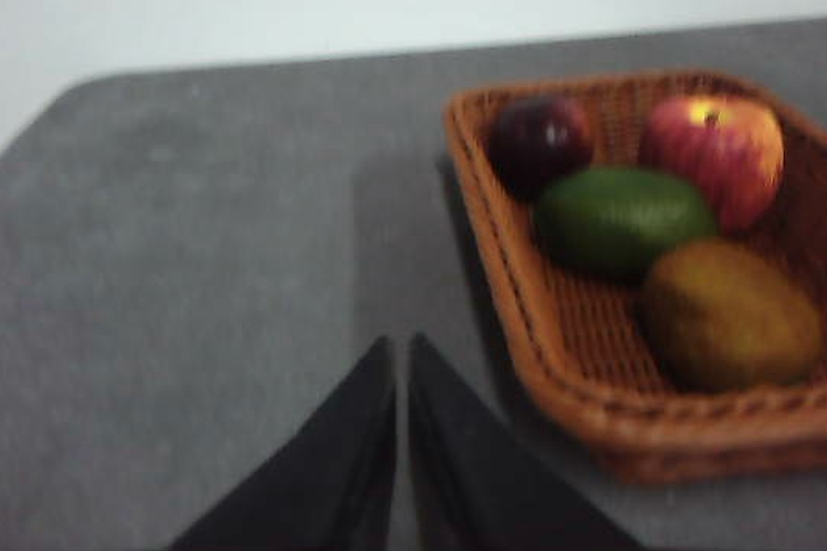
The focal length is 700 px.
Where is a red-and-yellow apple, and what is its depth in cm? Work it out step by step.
Location: (720, 143)
Edge pixels: (664, 101), (774, 194)
Span in pixels = √((774 − 664)² + (194 − 101)²) = 144 px
Actual span ≈ 7.1 cm
Depth = focal length × actual span ÷ span in pixels = 700 × 7.1 ÷ 144 = 34.5 cm
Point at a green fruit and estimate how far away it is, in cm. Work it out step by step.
Location: (605, 221)
Edge pixels: (533, 218), (716, 229)
Span in pixels = √((716 − 533)² + (229 − 218)²) = 183 px
Actual span ≈ 8.4 cm
Depth = focal length × actual span ÷ span in pixels = 700 × 8.4 ÷ 183 = 32.1 cm
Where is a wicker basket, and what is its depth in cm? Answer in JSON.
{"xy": [585, 365], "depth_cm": 30.1}
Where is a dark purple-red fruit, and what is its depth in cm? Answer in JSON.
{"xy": [540, 140], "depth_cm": 39.0}
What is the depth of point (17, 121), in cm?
72.0
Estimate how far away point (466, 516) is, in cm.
7.2
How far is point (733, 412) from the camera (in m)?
0.21
